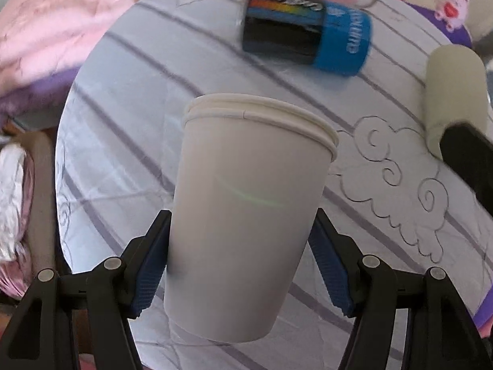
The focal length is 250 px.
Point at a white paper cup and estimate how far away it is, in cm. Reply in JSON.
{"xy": [257, 158], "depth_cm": 8.4}
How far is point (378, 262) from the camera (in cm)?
7.0
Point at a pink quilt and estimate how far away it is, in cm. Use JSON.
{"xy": [57, 16], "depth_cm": 49.8}
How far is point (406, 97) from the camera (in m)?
0.207
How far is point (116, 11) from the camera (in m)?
0.544
